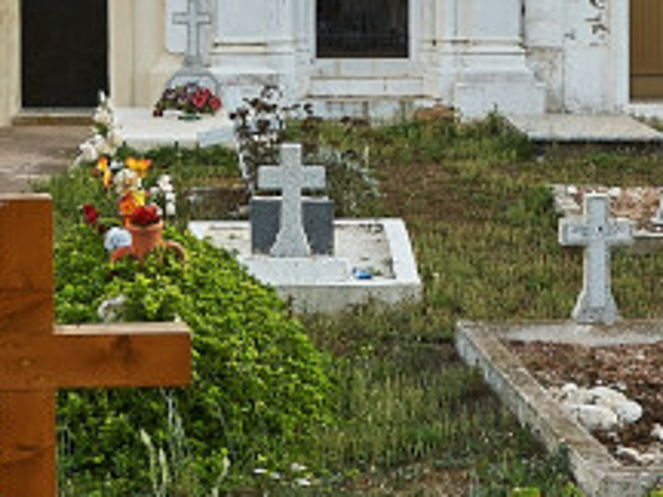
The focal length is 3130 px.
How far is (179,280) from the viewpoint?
10310 mm

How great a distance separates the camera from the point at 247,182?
17.7 meters

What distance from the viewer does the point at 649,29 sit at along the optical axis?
84.3 feet

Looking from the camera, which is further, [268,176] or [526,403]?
[268,176]

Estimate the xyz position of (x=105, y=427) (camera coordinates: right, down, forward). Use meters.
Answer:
(-0.65, 0.52, 9.07)

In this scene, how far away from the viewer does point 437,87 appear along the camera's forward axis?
24.6 metres

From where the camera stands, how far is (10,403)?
5.55 meters

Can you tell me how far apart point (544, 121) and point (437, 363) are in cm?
1091

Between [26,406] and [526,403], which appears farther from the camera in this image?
[526,403]

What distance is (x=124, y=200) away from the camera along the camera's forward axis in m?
12.2

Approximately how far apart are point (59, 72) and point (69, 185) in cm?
780

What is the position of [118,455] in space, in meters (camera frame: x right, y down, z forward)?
(-0.61, 0.59, 9.00)

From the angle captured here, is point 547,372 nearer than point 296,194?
Yes

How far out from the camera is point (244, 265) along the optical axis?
42.8ft

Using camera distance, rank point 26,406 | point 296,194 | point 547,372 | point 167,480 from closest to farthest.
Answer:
point 26,406 < point 167,480 < point 547,372 < point 296,194

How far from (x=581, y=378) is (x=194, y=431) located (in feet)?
6.80

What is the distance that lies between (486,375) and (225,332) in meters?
1.48

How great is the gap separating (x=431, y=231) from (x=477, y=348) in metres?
4.90

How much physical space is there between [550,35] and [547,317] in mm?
12211

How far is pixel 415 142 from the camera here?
858 inches

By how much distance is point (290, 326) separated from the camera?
1064cm

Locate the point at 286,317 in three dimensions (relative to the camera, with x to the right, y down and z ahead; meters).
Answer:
(-0.16, 0.25, 11.15)

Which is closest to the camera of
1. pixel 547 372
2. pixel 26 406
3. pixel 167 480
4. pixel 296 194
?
pixel 26 406
